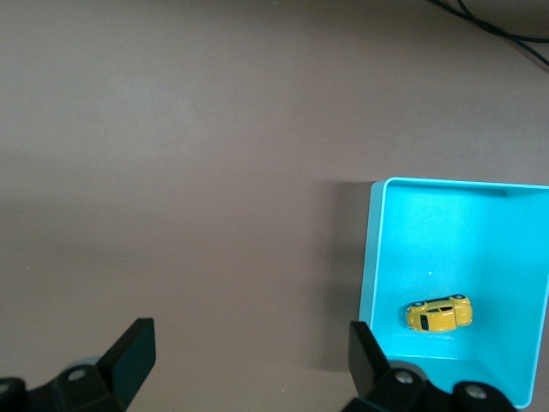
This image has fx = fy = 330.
1. Is the yellow beetle car at (444, 313) less than 4 cm wide?
Options: No | Yes
No
2. camera fixed. does the yellow beetle car at (444, 313) move left or right to get centred horizontally?
Options: left | right
left
3. Down or up in the picture: which way must the yellow beetle car at (444, 313) go to end up at the turquoise bin at (444, 238)?
Options: up | down
up
